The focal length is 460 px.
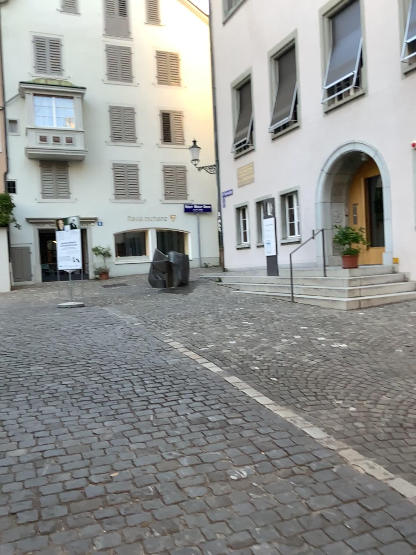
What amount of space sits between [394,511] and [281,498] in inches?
23.3

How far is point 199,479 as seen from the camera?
276cm

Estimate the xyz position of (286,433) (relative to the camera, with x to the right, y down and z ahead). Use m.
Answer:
(0.59, 1.21, 3.43)

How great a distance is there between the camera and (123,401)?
4.09 m

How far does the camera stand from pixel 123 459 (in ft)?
9.84

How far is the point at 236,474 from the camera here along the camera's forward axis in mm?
2818

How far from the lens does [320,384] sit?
4.48m

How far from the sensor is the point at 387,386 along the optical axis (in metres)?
4.32

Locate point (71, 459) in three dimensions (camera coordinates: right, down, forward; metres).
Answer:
(-0.89, 1.23, 3.01)

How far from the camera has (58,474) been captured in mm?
2820

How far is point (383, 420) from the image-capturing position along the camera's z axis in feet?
11.9

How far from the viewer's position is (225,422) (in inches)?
143

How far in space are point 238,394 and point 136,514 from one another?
2.02 m

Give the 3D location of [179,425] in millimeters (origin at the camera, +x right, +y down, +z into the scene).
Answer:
(-211, 1187, 3564)
